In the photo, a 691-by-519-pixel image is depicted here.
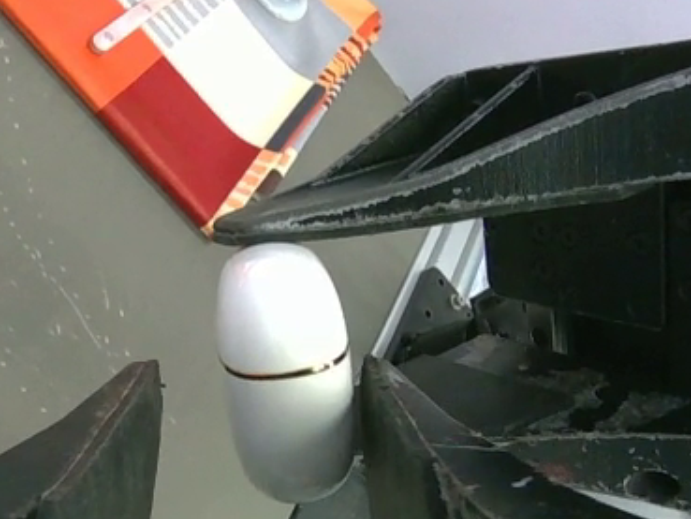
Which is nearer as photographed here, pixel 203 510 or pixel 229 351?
pixel 229 351

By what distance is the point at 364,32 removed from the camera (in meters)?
0.646

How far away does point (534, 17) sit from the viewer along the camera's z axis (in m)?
0.681

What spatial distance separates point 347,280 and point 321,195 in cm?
39.5

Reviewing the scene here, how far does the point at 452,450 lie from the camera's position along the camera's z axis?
98 mm

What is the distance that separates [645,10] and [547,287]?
0.551 metres

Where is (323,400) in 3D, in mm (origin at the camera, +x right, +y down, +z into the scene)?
(-4, 23, 121)

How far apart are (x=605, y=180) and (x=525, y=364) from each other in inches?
2.47

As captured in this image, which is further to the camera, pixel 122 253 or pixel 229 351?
pixel 122 253

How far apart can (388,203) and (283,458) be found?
5.1 centimetres

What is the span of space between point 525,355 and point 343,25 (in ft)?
1.642

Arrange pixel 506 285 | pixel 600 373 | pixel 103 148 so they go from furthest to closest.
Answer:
1. pixel 103 148
2. pixel 506 285
3. pixel 600 373

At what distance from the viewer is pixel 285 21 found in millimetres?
585

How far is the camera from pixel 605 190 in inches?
5.37

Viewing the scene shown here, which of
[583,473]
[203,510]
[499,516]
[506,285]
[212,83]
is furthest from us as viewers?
[212,83]

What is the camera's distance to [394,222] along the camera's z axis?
141 mm

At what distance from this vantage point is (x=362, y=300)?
55.0cm

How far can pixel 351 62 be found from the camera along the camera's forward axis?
2.046 ft

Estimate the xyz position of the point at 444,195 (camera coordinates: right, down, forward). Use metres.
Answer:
(0.018, -0.012, 0.139)

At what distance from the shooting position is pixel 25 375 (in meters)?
0.338

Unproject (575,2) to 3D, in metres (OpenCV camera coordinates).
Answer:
(0.196, -0.221, 0.664)

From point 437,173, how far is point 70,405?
27.6 cm

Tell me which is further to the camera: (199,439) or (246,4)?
(246,4)
